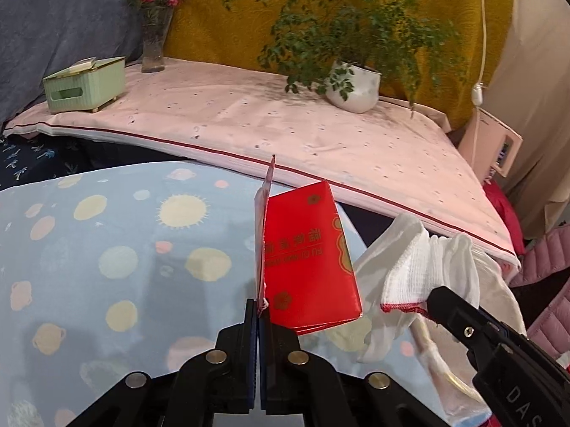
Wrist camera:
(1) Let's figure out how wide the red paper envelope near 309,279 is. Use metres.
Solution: Around 0.046 m, I'd say.
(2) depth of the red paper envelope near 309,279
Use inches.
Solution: Maybe 5.1 in.
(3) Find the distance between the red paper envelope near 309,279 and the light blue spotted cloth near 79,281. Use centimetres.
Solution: Best guess: 24.5 cm.
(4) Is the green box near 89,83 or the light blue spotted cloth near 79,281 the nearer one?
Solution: It's the light blue spotted cloth.
